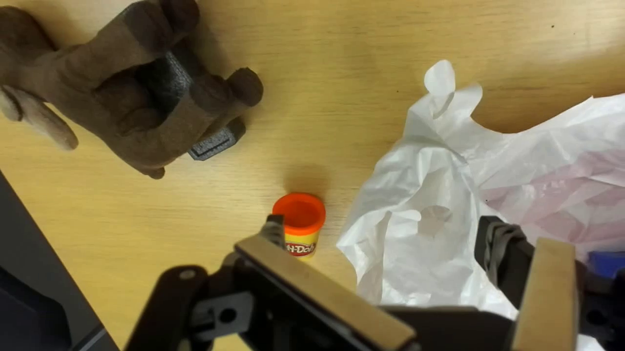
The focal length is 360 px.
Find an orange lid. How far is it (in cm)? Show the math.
Pixel: (300, 206)
Edges: (273, 214), (325, 214)
Size in the image = 325 − 273 = 52 px
Actual size ≈ 5.0 cm
Depth = focal length × actual size ÷ size in the image = 360 × 5.0 ÷ 52 = 34.6 cm
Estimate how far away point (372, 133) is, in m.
0.32
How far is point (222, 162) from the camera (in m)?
0.36
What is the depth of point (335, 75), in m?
0.30
